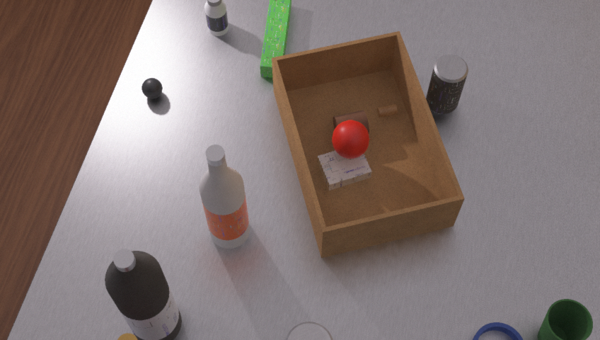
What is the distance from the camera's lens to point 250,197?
157.3 centimetres

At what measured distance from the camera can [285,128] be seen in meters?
1.62

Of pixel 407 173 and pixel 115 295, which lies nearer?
pixel 115 295

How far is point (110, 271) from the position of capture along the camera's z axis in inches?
48.28

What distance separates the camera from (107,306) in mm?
1471

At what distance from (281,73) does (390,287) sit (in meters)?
0.47

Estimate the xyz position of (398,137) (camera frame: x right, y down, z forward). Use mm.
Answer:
(198, -65, 1631)

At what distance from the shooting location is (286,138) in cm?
163.4

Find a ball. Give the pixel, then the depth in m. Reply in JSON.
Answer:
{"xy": [151, 88], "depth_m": 1.644}

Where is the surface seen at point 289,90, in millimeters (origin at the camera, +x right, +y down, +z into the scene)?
(-21, -165, 1681)

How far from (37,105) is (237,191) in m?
1.32

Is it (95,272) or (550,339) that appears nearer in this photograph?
(550,339)

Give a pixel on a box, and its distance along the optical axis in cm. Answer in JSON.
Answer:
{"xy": [275, 34], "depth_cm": 170.8}

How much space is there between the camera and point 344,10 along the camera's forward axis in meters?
1.78

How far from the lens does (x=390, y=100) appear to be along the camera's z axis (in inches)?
65.83

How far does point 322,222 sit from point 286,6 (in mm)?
552

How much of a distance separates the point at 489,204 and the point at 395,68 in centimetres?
33.8

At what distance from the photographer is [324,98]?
1.68 m
